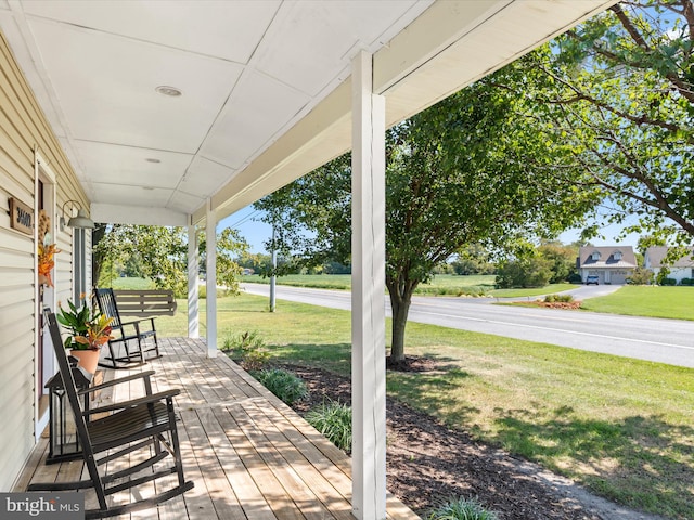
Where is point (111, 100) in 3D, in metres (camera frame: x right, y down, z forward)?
(-1.47, -1.00, 2.77)

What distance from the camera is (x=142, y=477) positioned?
2410mm

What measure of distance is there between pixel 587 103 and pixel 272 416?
13.3ft

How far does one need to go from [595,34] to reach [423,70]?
5.96 feet

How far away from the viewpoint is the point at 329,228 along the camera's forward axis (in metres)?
6.60

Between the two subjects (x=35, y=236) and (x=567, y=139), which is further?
(x=567, y=139)

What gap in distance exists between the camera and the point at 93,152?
4133 millimetres

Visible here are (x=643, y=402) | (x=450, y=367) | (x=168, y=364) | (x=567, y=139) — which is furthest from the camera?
(x=450, y=367)

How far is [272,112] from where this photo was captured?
2.80m

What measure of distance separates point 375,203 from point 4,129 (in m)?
1.81

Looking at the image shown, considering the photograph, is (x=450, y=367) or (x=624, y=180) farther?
(x=450, y=367)

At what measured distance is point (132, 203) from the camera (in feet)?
23.8

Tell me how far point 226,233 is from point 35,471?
8037 millimetres

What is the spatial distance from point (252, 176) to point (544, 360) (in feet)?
25.1

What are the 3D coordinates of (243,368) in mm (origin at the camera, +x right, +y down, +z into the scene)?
(-1319, 1388, 5656)

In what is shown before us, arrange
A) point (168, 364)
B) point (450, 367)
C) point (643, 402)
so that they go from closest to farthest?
point (168, 364)
point (643, 402)
point (450, 367)

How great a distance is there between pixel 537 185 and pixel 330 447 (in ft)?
10.8

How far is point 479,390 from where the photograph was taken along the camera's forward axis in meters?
6.77

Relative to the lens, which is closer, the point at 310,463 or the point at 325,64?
the point at 325,64

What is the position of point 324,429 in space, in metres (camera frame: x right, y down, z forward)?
(-0.17, 1.32, 3.46)

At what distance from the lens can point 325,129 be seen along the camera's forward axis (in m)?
2.55

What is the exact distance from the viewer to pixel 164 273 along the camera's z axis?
36.1ft

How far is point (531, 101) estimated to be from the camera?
12.4ft
